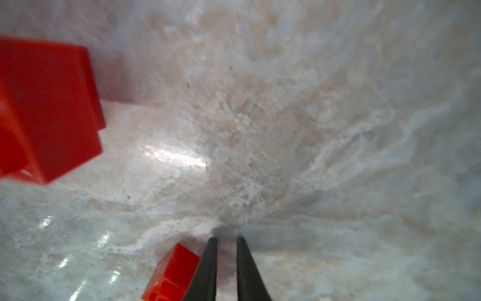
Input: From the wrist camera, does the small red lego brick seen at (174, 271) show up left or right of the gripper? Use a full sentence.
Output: In the photo, the small red lego brick seen at (174, 271) is found to the left of the gripper.
